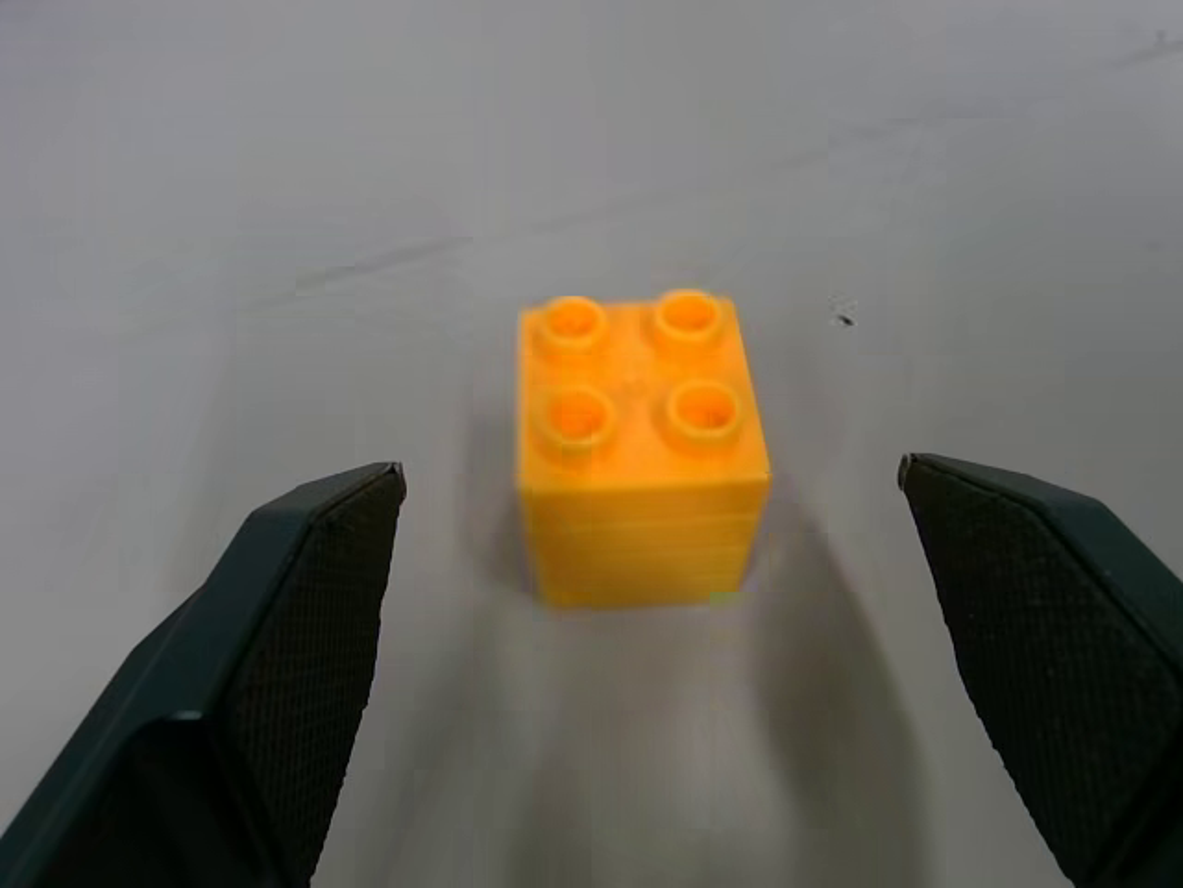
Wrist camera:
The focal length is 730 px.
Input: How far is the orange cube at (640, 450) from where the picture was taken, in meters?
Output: 0.10 meters
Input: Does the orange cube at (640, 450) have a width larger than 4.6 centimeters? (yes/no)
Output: No
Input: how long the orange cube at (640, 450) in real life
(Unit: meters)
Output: 0.05 meters
